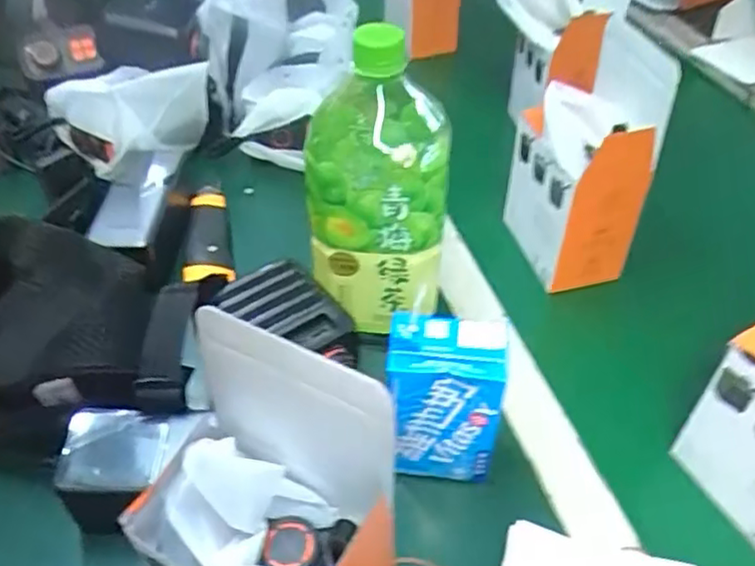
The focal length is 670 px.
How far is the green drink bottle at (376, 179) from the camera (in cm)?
44.9
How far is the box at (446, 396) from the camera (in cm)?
39.0
